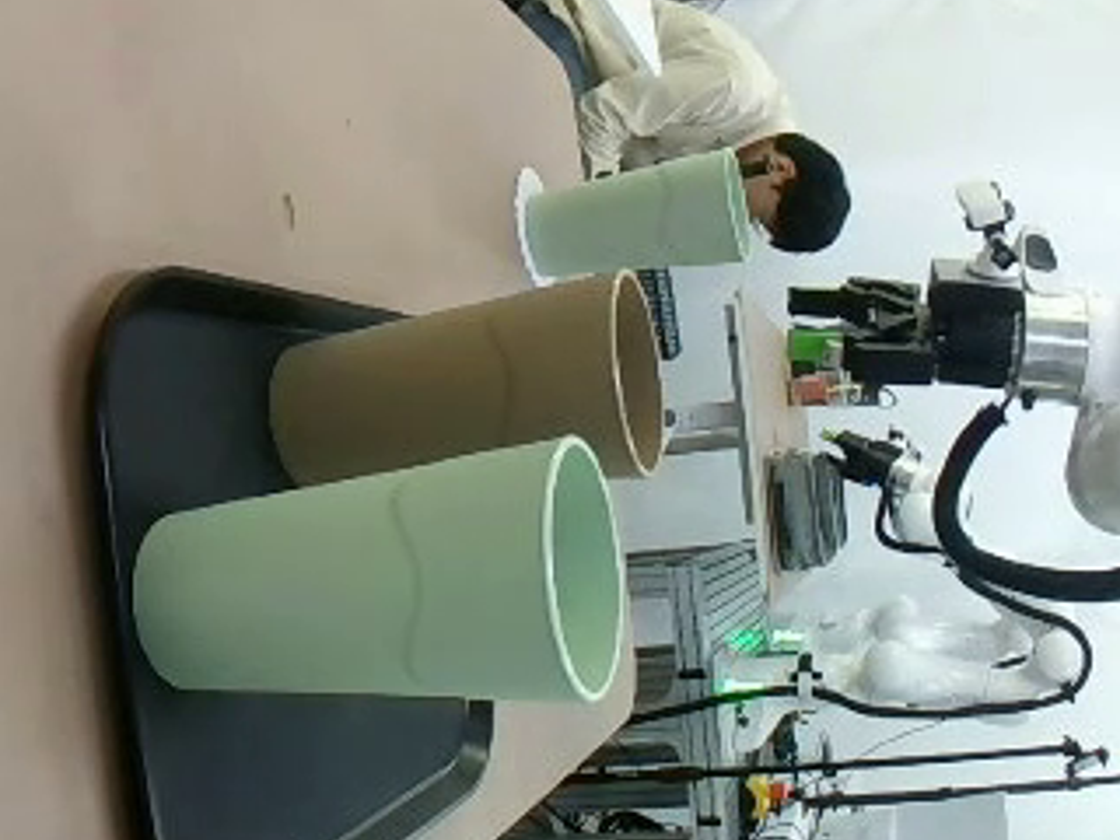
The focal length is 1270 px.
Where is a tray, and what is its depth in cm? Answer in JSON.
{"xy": [267, 796], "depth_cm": 50.8}
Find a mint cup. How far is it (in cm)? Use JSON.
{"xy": [460, 579], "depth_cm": 38.4}
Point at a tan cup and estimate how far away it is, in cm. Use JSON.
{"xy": [547, 362], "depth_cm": 48.4}
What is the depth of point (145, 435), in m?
0.447
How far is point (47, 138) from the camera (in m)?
0.402
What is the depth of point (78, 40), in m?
0.419
